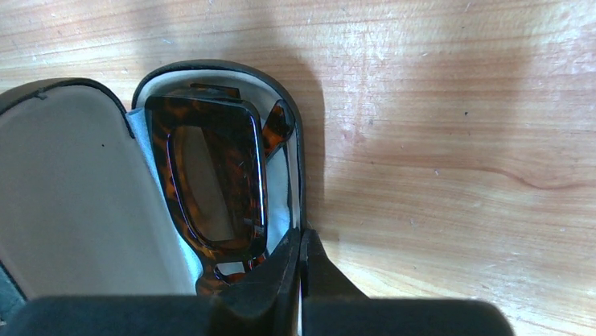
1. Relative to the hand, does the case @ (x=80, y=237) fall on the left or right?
left
